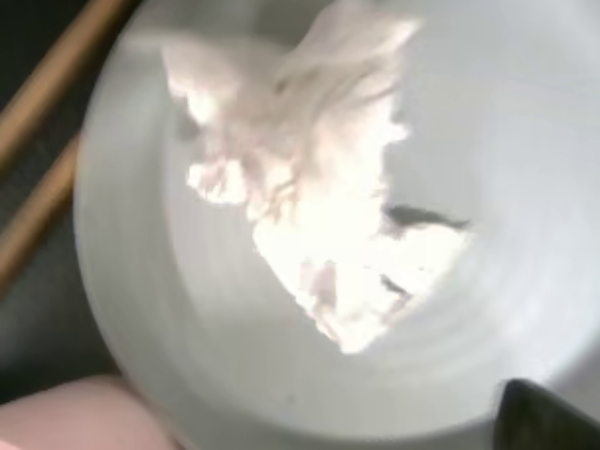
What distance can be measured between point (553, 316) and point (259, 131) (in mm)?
103

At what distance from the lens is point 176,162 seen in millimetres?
215

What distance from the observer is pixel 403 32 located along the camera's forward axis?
17.5 centimetres

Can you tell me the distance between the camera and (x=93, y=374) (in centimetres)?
23.0

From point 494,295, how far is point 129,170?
0.122m

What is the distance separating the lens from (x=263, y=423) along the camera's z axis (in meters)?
0.214

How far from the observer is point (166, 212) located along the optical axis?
0.714 feet

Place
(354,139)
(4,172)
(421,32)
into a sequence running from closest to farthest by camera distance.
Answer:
(354,139) < (421,32) < (4,172)

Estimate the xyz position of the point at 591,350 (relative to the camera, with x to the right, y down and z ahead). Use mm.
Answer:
(83, 36, 198)

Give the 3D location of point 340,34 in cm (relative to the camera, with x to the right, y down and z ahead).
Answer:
(1.1, -5.4, 17.9)

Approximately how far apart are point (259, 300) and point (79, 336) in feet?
0.229

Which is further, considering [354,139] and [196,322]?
[196,322]

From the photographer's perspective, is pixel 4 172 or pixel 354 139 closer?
pixel 354 139

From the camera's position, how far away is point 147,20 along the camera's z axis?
19.5 cm

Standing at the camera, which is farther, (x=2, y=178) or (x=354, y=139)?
(x=2, y=178)

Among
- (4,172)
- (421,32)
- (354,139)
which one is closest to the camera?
(354,139)

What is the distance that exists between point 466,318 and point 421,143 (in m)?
0.056

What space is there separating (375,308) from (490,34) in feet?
0.296

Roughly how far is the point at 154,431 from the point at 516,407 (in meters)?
0.139

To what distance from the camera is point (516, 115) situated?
0.197 m

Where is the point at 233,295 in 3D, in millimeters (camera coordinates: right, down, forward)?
(-23, 23, 217)

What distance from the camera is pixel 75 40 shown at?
0.217 m

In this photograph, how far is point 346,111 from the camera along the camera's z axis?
0.576 ft
